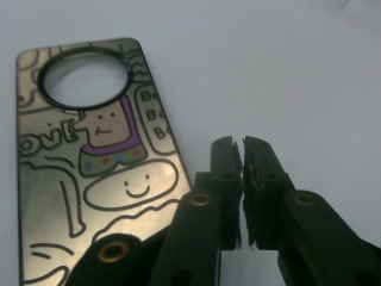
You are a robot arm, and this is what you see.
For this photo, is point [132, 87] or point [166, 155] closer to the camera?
Point [166, 155].
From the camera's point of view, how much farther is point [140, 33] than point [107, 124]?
2.5 inches.
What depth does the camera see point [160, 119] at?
6.1 inches.
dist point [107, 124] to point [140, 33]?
4.0 inches.
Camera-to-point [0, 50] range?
7.7 inches.
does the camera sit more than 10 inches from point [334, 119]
No.
